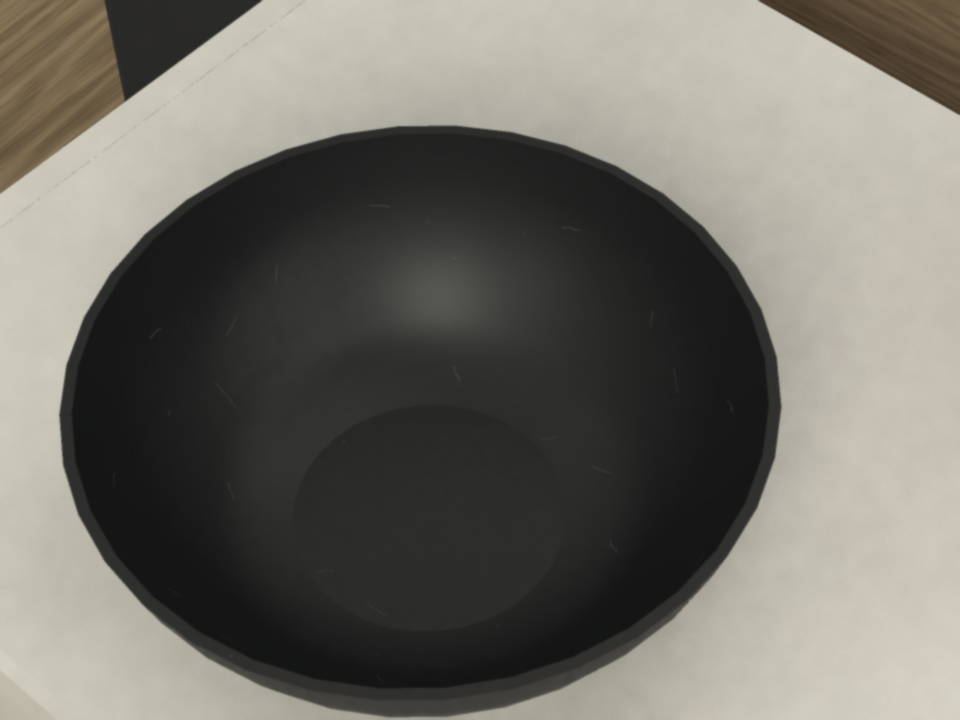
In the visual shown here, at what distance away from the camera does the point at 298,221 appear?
625mm

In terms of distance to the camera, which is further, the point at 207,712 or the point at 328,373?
the point at 328,373

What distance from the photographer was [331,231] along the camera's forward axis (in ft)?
2.066

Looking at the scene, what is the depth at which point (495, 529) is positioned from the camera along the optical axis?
0.607m

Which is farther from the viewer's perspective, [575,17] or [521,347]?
[575,17]

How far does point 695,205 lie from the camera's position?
0.681 meters

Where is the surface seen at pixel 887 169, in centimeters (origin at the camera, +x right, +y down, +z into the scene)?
(12.0, -5.6, 68.8)

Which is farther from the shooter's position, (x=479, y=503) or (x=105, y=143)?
(x=105, y=143)

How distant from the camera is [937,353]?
0.645 meters

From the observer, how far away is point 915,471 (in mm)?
621

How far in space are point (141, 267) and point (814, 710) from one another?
203 mm

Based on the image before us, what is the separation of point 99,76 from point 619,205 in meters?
0.997

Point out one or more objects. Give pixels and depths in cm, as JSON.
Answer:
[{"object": "bowl", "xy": [420, 418], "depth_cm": 63.0}]

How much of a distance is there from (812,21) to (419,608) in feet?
1.214

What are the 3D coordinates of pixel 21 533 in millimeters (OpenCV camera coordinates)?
(-121, 46, 615)

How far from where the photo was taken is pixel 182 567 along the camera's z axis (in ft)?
1.902

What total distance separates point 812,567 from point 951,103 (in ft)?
0.989

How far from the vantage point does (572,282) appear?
62.7 centimetres
